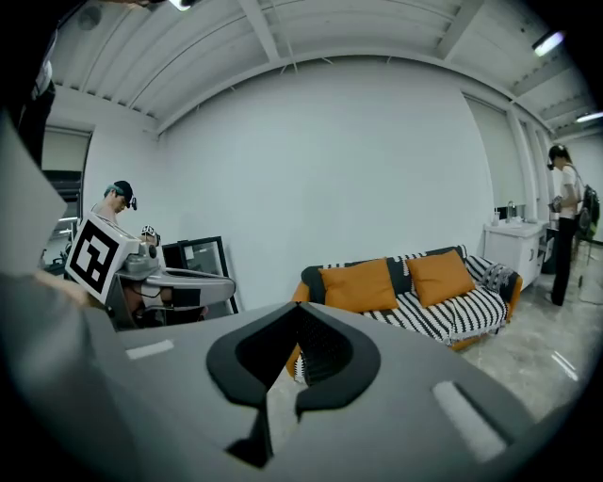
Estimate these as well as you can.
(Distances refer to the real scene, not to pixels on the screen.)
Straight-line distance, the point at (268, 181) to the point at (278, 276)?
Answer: 86.6 centimeters
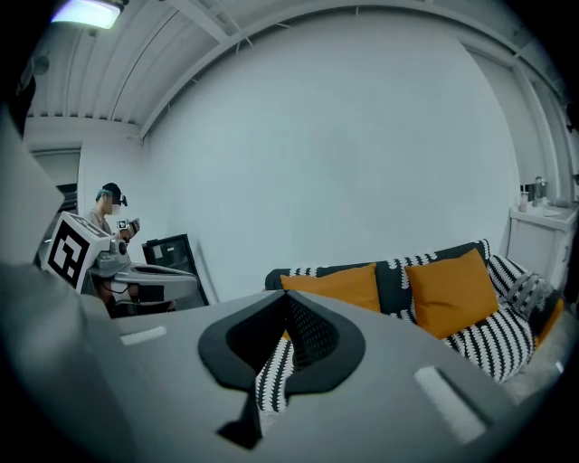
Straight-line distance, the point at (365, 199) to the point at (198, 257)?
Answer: 152.3 centimeters
